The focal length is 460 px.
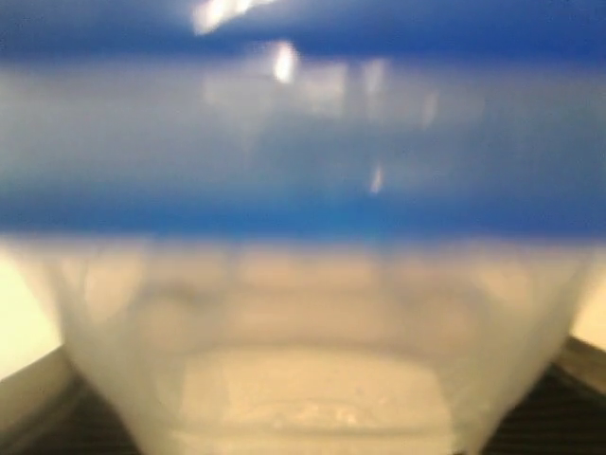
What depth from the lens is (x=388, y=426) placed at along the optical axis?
5.4 cm

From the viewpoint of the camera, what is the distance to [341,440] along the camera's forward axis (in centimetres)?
5.3

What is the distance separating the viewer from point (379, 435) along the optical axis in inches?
2.05

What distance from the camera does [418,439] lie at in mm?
51

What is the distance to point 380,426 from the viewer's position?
54mm
